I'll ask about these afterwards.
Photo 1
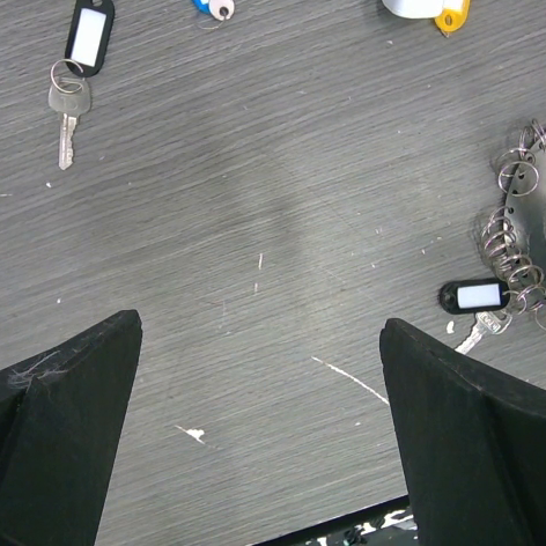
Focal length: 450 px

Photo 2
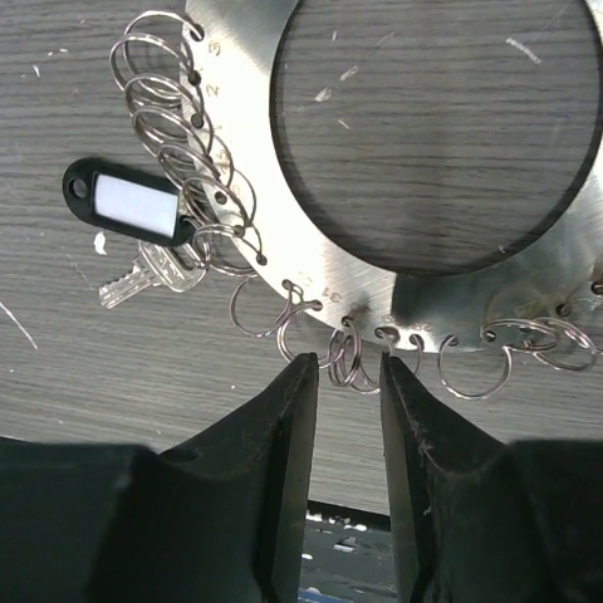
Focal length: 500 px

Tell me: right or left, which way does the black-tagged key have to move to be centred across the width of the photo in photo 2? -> right
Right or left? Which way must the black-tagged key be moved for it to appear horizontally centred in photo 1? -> left
